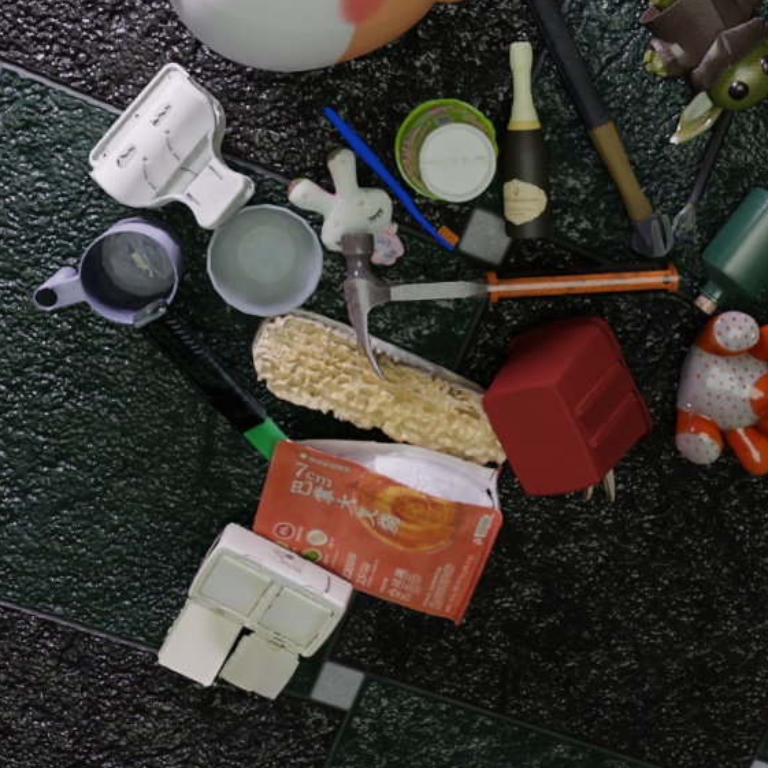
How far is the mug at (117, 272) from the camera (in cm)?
113.9
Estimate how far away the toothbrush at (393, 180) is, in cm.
120.2
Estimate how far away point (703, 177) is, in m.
1.23
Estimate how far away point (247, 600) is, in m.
1.22
